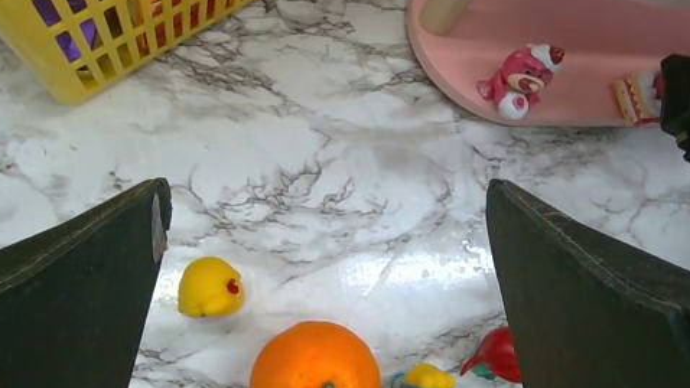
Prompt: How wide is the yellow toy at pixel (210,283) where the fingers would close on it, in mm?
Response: 37

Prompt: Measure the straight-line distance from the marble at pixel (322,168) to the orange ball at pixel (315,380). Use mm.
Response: 162

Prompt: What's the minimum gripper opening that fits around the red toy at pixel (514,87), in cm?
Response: 3.3

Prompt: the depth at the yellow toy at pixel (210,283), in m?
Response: 0.327

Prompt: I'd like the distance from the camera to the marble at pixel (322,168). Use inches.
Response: 16.8

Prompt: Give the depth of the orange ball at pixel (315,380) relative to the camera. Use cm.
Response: 30.4

